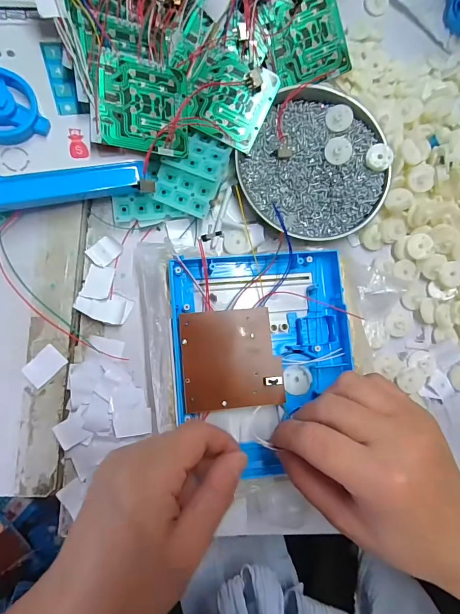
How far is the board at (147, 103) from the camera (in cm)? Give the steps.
Edge pixels: (141, 58), (141, 152)
Physical span ≈ 7.3 cm
Apparent span = 152 − 58 = 94 px
Focal length ≈ 350 px
Depth = focal length × physical span ÷ apparent span = 350 × 7.3 ÷ 94 = 27.2 cm
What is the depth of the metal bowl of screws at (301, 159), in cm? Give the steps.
Edge pixels: (235, 162), (391, 162)
Physical span ≈ 13.9 cm
Apparent span = 391 − 235 = 156 px
Depth = focal length × physical span ÷ apparent span = 350 × 13.9 ÷ 156 = 31.2 cm
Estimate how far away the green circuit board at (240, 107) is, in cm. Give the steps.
Edge pixels: (239, 57), (203, 133)
Physical span ≈ 7.1 cm
Apparent span = √((239 − 203)² + (133 − 57)²) = 84 px
Depth = focal length × physical span ÷ apparent span = 350 × 7.1 ÷ 84 = 29.6 cm
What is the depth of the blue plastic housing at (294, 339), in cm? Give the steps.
Edge pixels: (261, 254), (261, 478)
Physical span ≈ 17.1 cm
Apparent span = 478 − 254 = 224 px
Depth = focal length × physical span ÷ apparent span = 350 × 17.1 ÷ 224 = 26.7 cm
